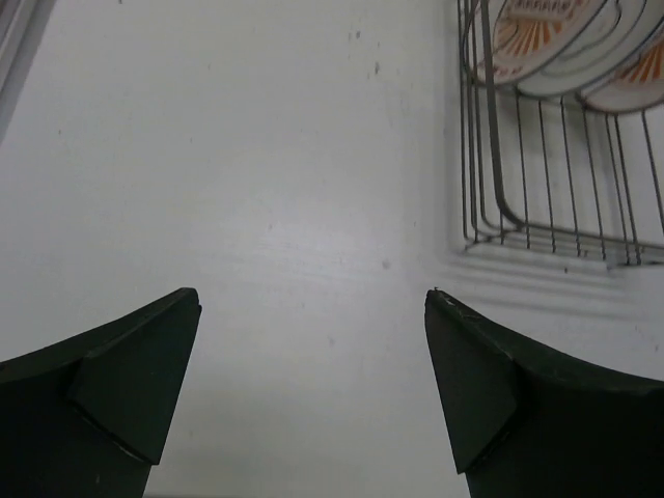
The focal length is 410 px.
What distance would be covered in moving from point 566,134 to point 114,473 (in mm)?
571

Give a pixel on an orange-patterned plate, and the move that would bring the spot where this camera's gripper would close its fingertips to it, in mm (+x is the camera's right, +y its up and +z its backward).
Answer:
(529, 42), offset (214, 231, -259)

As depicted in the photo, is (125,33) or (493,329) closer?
(493,329)

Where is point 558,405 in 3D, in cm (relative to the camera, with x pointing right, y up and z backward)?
(3.7, -2.4, -6.4)

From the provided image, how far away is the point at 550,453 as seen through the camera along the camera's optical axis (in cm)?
6.7

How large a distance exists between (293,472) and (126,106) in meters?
0.38

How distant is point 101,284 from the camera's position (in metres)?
0.35

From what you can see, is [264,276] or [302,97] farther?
[302,97]

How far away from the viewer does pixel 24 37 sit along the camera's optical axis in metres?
0.41

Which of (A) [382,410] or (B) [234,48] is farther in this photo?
(B) [234,48]

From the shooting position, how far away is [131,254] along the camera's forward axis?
14.45 inches

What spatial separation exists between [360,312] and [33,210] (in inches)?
12.31

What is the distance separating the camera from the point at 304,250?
0.40 m

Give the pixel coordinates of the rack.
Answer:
(488, 156)

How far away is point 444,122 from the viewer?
18.50 inches

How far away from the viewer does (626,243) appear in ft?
1.39

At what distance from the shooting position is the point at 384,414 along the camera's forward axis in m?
0.37

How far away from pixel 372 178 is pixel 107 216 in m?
0.26

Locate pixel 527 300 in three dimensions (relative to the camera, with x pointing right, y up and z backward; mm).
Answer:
(213, -50, -425)
